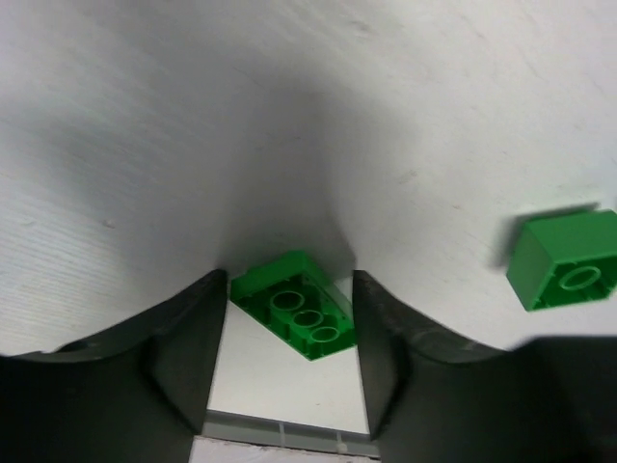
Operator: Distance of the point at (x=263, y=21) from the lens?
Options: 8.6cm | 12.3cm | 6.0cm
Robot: 8.6cm
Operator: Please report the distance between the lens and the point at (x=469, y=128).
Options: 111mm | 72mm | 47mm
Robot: 111mm
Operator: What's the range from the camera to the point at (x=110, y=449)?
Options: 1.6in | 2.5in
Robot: 2.5in
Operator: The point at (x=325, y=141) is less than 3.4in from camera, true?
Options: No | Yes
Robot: No
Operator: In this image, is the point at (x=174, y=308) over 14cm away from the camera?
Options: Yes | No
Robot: No
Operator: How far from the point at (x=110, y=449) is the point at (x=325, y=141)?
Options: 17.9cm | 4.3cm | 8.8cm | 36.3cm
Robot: 8.8cm
